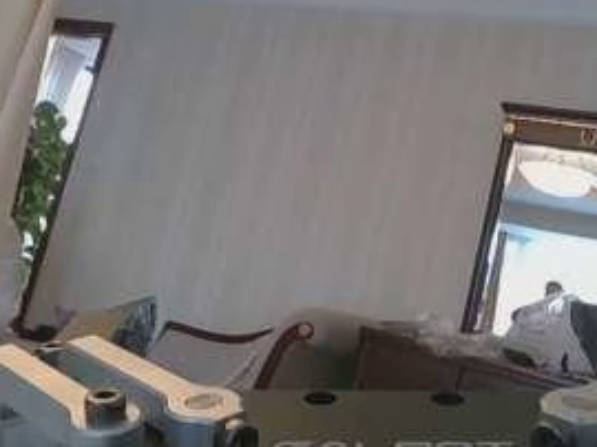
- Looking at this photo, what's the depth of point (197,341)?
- 3.99 m.
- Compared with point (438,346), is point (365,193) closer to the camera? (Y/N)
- N.
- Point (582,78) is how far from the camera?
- 3.40 m.
